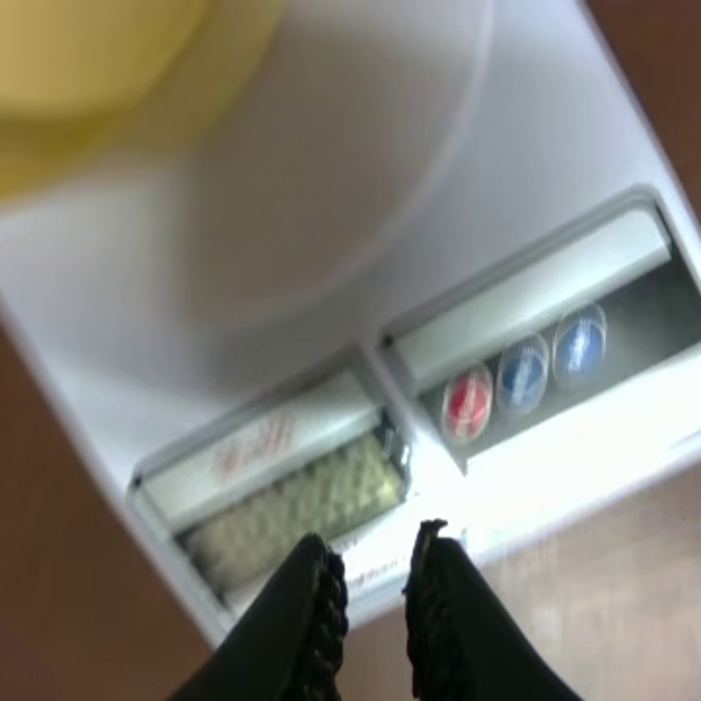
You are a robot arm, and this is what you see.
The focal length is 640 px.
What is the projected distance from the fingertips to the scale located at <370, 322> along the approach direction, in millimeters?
Estimated 63 mm.

